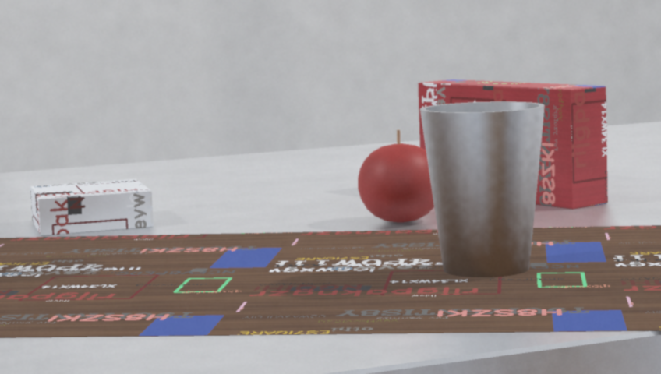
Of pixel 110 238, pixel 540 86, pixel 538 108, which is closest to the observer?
pixel 538 108

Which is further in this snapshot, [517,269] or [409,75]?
[409,75]

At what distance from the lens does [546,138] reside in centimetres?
116.8

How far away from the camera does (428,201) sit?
1106mm

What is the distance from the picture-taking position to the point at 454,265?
91.6cm

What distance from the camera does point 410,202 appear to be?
109.9 cm

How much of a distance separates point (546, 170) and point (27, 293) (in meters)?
0.43

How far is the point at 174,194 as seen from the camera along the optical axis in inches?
52.11

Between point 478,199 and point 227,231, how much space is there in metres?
0.27

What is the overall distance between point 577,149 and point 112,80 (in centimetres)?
228.1

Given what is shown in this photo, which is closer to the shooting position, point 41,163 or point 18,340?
point 18,340

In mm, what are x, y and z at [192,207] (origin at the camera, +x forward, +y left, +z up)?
(1241, 109, -16)

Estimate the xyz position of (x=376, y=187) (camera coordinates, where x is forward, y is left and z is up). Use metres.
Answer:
(1.101, -0.033, 0.000)

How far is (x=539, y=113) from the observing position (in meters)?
0.90

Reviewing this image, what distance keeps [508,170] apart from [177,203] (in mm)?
435

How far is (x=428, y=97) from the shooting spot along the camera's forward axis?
4.169 feet

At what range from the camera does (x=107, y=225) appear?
3.733 ft
